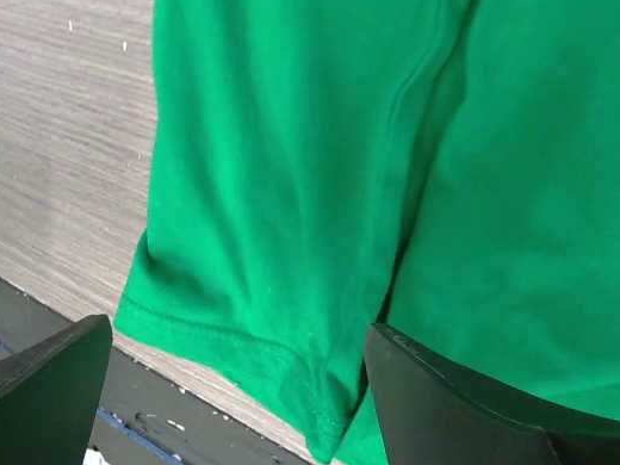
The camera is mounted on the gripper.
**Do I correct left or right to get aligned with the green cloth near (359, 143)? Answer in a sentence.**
Measured against the claw, the green cloth lies right.

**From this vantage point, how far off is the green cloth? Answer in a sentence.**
The depth of the green cloth is 16.3 cm.

